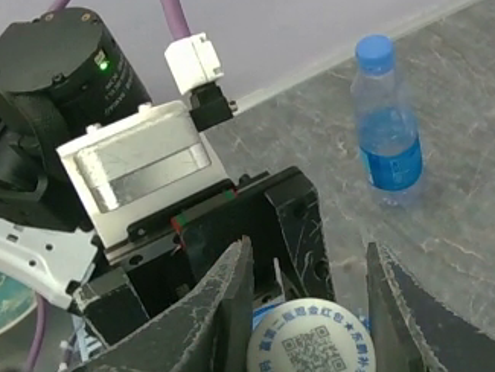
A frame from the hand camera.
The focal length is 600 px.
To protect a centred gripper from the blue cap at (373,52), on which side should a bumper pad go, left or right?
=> right
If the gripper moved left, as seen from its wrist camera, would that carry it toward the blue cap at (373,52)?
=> no
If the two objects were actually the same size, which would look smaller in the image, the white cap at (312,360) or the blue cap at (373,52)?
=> the blue cap
